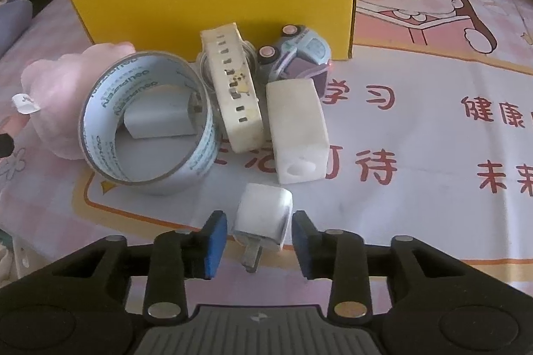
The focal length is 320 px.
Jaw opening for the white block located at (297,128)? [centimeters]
3.0 centimeters

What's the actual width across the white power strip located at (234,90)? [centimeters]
2.0 centimeters

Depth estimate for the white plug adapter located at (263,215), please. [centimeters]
14.0 centimeters

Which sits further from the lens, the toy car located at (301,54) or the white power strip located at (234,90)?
The toy car

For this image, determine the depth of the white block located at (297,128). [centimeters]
16.7 centimeters

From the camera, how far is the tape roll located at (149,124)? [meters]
0.210 meters

